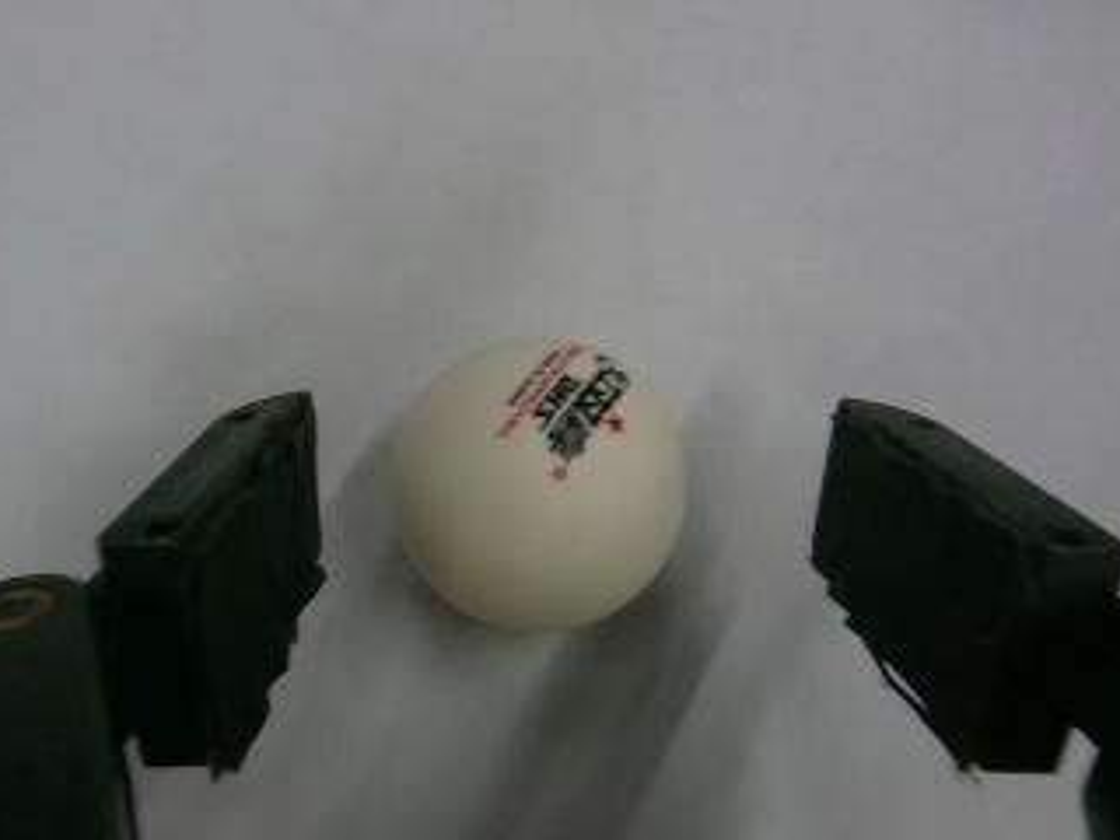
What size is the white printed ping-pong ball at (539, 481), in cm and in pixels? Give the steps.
Physical size ≈ 3.8 cm
Endpoints: (539, 341), (539, 631)
Apparent size = 631 - 341 = 290 px
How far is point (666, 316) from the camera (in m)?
0.14
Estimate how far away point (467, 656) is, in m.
0.12
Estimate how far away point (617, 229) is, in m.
0.14
